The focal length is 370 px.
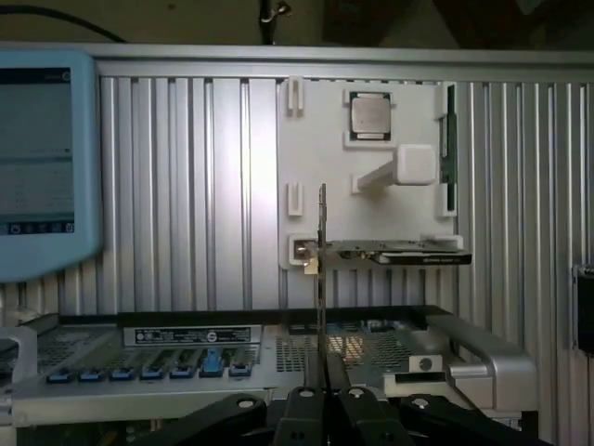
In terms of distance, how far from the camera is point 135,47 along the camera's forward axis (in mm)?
398

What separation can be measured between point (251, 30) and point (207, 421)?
4.524 ft

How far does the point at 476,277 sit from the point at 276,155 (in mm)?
270

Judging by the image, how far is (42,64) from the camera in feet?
1.174

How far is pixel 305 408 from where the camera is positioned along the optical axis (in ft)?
0.322

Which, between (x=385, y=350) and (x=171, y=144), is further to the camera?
(x=171, y=144)

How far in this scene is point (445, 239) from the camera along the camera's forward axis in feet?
1.219

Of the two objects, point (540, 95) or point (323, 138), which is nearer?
point (323, 138)

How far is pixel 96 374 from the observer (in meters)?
0.251

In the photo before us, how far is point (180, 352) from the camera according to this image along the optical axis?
12.74 inches

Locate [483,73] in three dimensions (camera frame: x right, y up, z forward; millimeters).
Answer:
(219, 180, 424)

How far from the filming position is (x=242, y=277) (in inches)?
15.83

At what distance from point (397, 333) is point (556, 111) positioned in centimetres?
33.0

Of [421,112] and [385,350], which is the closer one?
[385,350]

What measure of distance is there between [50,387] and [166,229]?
19.1 cm

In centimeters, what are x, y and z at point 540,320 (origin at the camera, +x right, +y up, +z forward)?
(28.9, -10.9, 42.7)

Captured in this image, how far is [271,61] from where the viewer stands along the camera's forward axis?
0.412 meters
